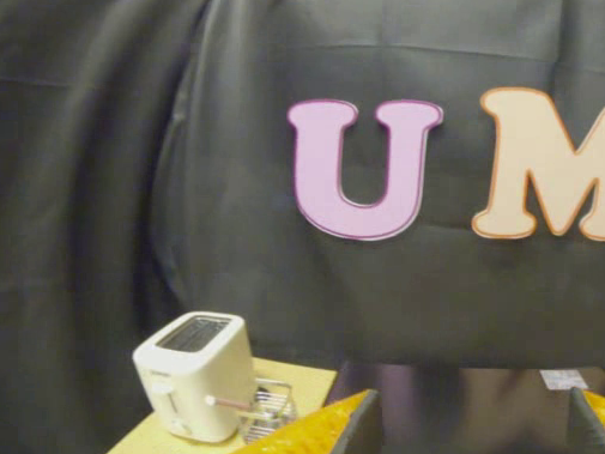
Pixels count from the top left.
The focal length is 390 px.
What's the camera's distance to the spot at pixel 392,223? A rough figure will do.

729 mm

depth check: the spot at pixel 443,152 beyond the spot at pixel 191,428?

yes

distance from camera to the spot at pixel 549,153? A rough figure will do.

590 mm

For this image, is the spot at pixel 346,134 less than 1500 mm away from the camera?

yes

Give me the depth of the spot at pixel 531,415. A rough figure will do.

299 mm

